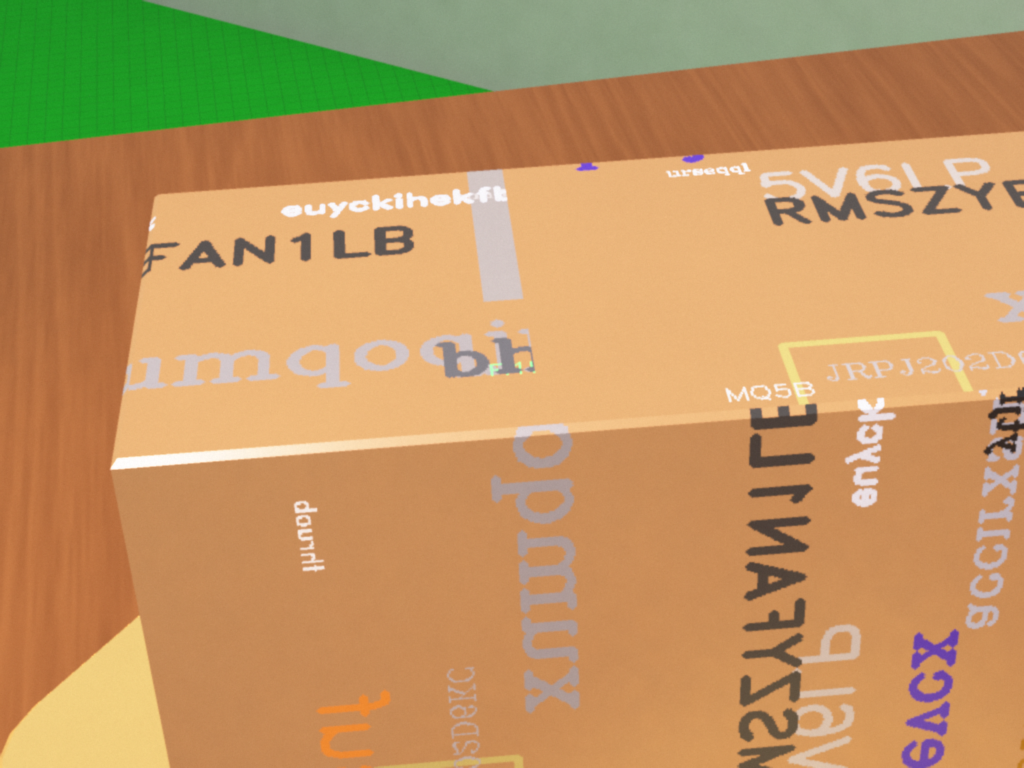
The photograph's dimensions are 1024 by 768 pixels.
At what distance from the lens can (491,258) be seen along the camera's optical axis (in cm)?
24.0

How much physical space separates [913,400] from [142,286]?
97 millimetres

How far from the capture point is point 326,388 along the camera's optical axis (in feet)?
0.712

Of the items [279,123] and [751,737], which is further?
[279,123]

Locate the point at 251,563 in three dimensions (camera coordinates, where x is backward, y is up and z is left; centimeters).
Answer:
(-21.6, -2.1, 3.0)

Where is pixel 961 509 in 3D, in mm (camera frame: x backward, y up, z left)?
(-220, -15, -53)

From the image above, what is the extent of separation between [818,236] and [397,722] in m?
0.081

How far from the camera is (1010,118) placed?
587 millimetres

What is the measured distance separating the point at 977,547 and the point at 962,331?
1.01 inches

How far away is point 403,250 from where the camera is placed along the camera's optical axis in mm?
243

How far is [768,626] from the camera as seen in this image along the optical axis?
22.8 centimetres

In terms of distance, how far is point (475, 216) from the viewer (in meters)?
0.249

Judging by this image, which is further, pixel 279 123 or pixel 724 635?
pixel 279 123

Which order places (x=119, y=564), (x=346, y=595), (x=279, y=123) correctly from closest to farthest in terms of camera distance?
(x=346, y=595), (x=119, y=564), (x=279, y=123)

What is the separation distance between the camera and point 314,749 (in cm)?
23.3

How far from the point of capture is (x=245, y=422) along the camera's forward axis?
0.695ft

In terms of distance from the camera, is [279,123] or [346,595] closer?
[346,595]

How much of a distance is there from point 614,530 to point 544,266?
39mm

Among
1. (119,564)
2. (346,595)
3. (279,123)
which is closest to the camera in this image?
(346,595)

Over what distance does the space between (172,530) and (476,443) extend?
0.036 meters

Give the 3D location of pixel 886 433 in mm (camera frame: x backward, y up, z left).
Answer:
(-213, -6, -42)

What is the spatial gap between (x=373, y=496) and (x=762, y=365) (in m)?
0.047

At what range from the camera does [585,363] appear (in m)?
0.219
